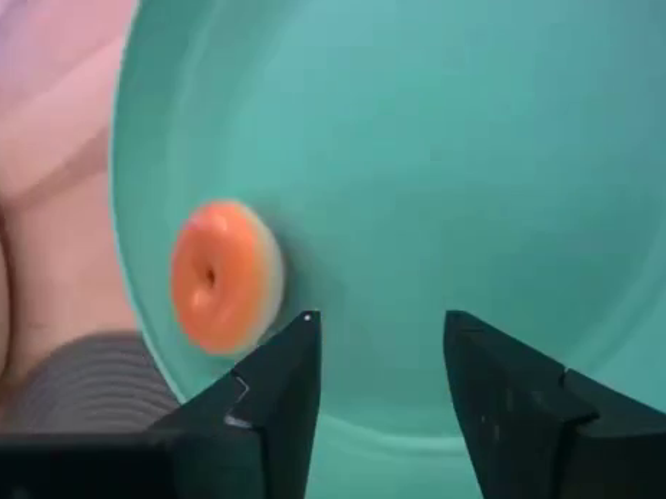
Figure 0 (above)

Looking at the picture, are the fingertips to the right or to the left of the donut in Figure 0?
Right

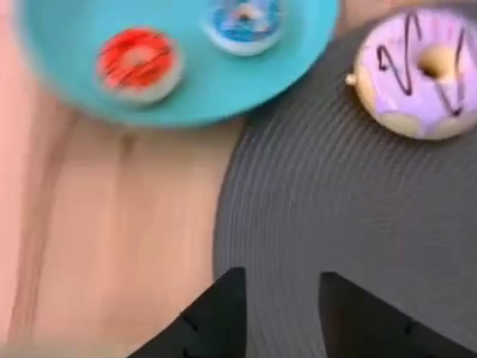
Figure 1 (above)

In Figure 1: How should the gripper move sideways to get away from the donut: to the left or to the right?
Left

